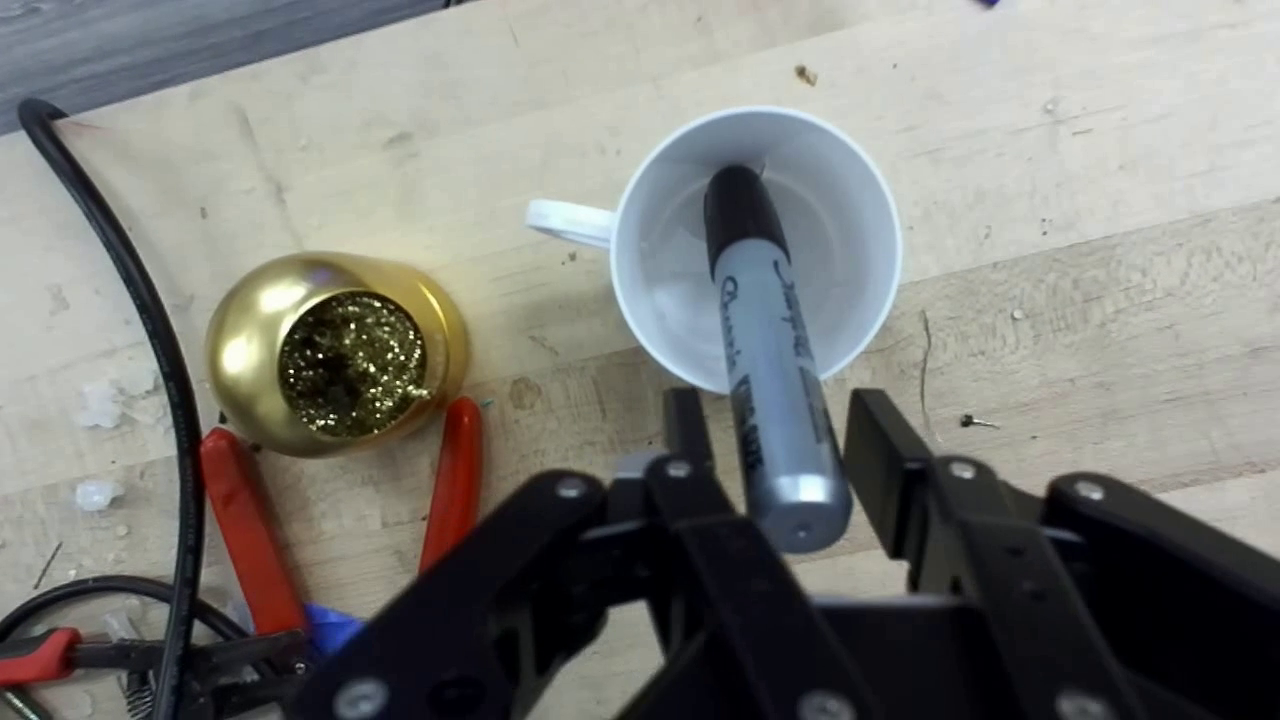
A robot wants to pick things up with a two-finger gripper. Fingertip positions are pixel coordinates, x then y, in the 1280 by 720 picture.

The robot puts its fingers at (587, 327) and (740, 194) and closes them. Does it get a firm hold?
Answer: No

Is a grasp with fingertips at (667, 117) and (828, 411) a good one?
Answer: No

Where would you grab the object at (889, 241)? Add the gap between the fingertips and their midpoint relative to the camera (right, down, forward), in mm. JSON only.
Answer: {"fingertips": [[598, 193], [901, 338]], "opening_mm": 87, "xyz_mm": [27, -25, 190]}

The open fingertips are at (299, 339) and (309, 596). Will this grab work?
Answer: No

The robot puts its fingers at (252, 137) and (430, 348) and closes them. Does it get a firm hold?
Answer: No

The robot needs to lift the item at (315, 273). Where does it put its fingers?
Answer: [[259, 456], [446, 285]]

